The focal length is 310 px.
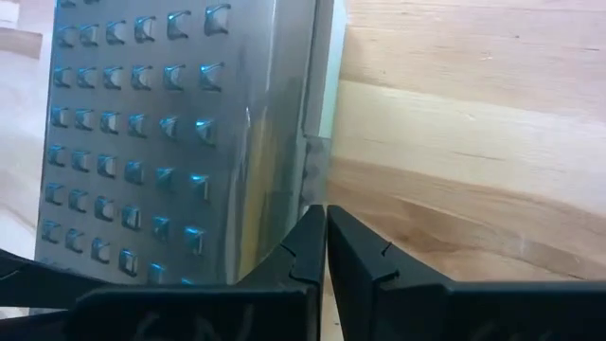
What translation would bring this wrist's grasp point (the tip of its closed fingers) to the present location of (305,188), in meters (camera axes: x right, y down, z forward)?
(-0.010, -0.011, 0.014)

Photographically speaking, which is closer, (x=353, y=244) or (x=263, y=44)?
(x=353, y=244)

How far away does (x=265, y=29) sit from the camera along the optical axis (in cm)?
10.7

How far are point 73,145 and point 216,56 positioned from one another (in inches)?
3.69

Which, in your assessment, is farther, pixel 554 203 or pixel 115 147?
pixel 115 147

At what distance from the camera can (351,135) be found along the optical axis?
0.450 feet

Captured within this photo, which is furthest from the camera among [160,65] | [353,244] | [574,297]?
[160,65]

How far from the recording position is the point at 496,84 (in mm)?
112

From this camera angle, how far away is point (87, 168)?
146 mm

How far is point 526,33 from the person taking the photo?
10.8 cm

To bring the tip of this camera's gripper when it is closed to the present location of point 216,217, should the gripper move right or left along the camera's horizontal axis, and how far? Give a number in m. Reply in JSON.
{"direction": "left", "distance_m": 0.044}

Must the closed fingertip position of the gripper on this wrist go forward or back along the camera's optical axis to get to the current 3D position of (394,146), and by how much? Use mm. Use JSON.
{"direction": "forward", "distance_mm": 20}

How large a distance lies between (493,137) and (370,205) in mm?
53

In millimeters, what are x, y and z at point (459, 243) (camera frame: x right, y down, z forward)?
(60, 28, 117)

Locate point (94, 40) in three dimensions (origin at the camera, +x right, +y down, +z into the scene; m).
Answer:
(-0.095, -0.059, 0.139)

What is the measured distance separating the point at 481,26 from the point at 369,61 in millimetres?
43

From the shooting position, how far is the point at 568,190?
10.2 cm

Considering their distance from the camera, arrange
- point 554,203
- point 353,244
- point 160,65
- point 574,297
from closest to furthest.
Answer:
point 574,297 → point 353,244 → point 554,203 → point 160,65

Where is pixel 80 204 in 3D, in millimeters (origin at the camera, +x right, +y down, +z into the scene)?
(-108, 16, 148)

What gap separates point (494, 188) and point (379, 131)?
4.9 centimetres

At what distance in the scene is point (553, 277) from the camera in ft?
0.339

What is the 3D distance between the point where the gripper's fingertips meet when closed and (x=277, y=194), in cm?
2.4

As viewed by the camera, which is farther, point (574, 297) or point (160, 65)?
point (160, 65)

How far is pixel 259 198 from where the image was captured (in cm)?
11.7

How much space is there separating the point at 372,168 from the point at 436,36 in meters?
0.058

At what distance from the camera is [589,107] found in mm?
100
